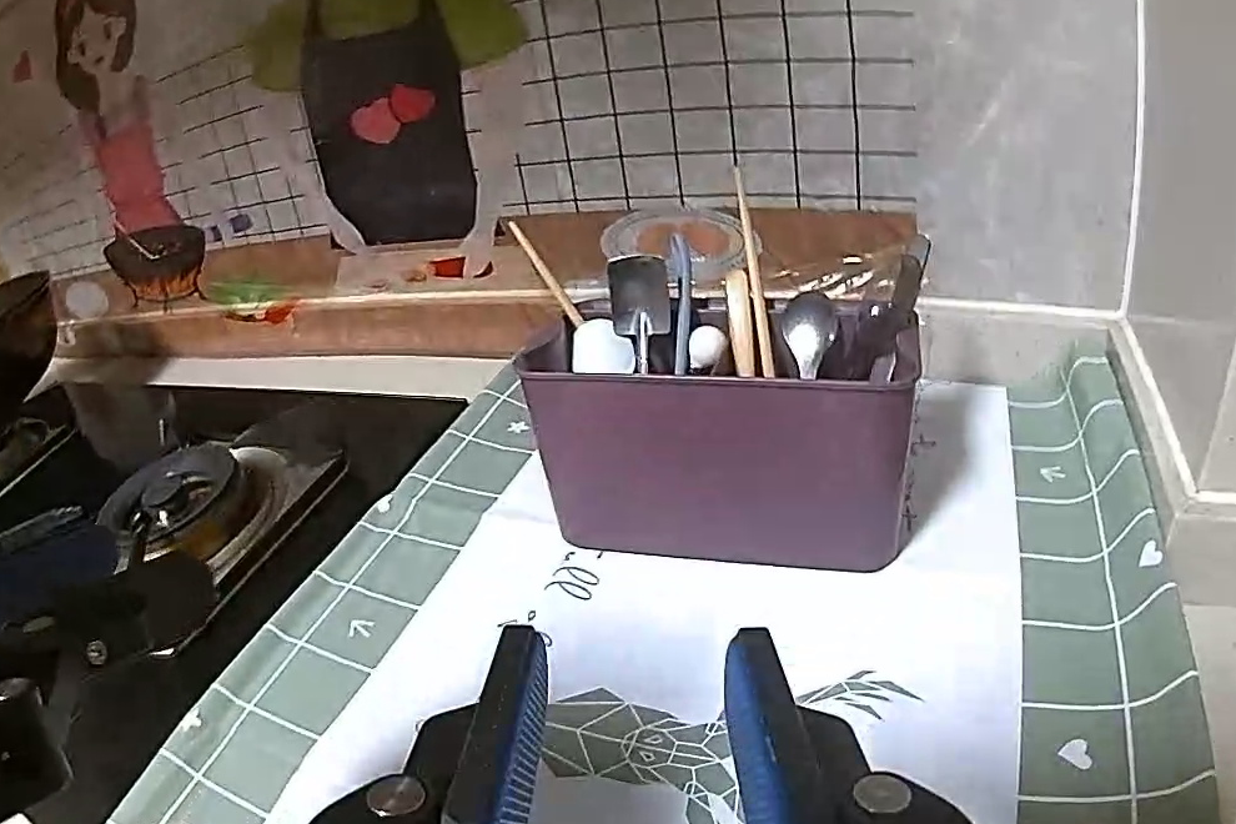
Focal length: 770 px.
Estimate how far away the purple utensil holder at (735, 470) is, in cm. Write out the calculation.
Physical size ≈ 17.9 cm
Edges: (539, 450), (909, 444)
Size in pixels = √((909 - 539)² + (450 - 444)²) = 370 px
Distance from the camera = focal length × physical size / size in pixels = 770 × 17.9 / 370 = 37.3 cm
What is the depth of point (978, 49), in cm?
38.4
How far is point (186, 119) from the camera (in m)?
0.61
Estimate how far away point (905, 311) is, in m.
0.35
